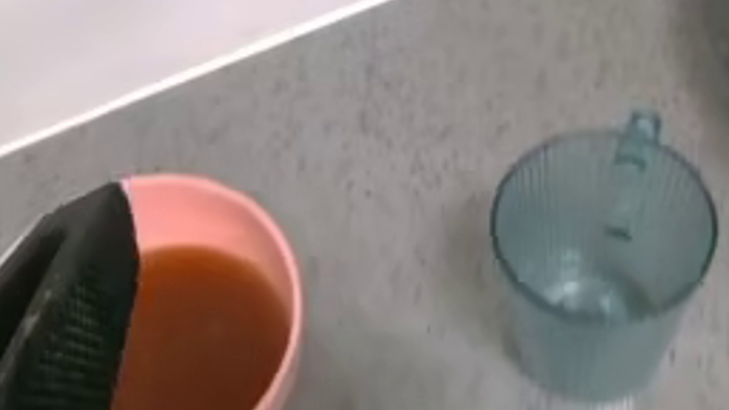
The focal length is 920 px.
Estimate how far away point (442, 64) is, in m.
0.529
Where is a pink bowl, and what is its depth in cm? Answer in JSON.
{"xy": [195, 214], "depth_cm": 43.6}
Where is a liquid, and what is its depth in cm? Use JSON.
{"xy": [209, 320], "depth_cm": 44.0}
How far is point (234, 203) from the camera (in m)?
0.416
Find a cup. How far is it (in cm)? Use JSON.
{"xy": [602, 209], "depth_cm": 40.1}
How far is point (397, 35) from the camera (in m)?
0.544
